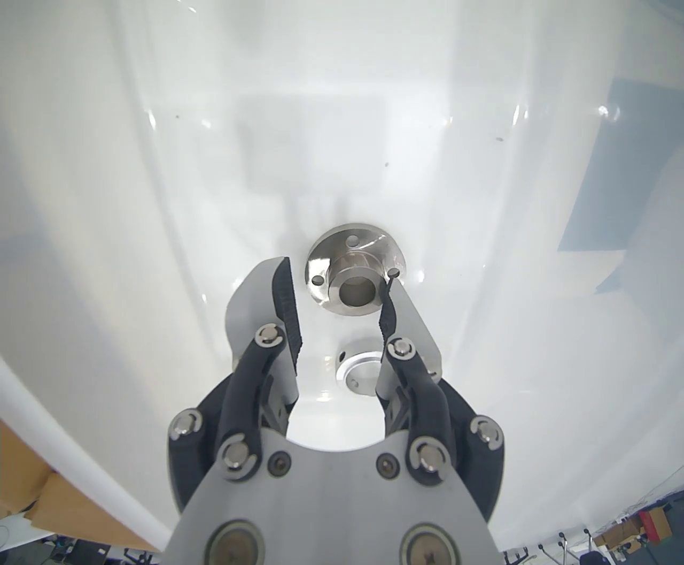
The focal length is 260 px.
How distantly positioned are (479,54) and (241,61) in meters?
0.099

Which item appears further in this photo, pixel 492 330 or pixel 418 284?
pixel 492 330

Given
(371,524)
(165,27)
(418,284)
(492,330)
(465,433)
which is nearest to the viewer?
(371,524)

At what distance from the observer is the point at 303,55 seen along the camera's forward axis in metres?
0.099

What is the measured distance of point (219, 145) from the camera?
0.115m

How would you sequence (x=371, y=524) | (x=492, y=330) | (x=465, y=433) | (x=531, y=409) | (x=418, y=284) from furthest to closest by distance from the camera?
1. (x=531, y=409)
2. (x=492, y=330)
3. (x=418, y=284)
4. (x=465, y=433)
5. (x=371, y=524)

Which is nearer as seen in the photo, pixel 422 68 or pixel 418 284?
pixel 422 68

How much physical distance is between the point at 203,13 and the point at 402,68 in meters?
0.082

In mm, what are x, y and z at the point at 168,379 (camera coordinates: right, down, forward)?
(-129, 73, 196)

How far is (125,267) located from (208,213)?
0.217 feet

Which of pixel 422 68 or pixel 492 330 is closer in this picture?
pixel 422 68

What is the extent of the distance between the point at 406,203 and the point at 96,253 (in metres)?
0.178

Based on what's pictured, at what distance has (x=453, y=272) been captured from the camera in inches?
5.97

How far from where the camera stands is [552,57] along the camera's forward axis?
0.098m

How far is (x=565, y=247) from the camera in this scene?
0.473ft

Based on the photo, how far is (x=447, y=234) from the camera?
13.9 cm

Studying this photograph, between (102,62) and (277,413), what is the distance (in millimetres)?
159

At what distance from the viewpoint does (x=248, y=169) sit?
0.121 m

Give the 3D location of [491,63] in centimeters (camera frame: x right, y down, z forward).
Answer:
(6.7, -9.4, 10.0)

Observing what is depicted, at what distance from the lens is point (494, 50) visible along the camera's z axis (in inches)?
3.86

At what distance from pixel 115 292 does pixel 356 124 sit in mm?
172

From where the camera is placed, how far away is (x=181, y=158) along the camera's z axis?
118 millimetres

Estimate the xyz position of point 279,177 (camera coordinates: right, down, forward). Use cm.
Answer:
(-2.6, -5.3, 12.3)
